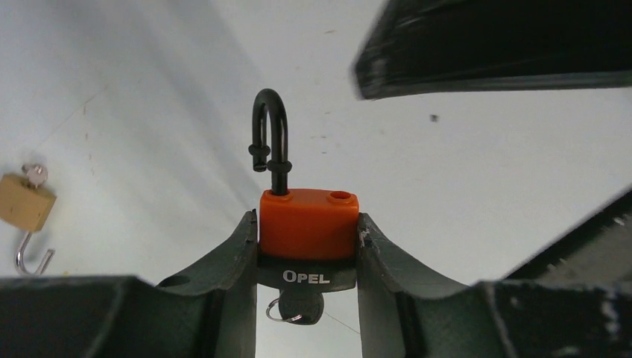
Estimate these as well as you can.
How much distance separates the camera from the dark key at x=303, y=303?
12.9 centimetres
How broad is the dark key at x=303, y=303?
1.9 centimetres
